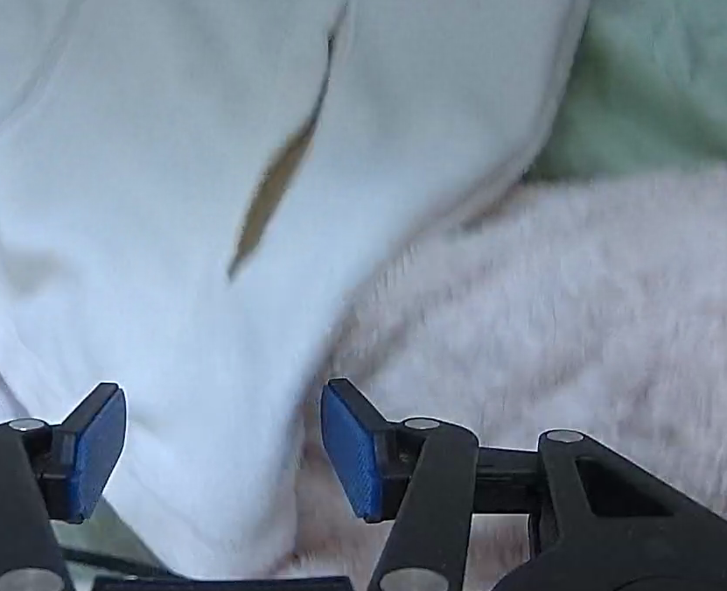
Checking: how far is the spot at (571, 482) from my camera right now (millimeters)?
Roughly 82 mm.
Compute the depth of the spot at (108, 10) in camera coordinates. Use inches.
Roughly 10.9 in.
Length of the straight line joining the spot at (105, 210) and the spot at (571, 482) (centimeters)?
Roughly 22.9 cm.
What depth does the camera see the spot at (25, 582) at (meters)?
Roughly 0.053 m.
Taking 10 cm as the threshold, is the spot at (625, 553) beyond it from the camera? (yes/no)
No.
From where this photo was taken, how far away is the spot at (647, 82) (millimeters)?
Roughly 228 mm.
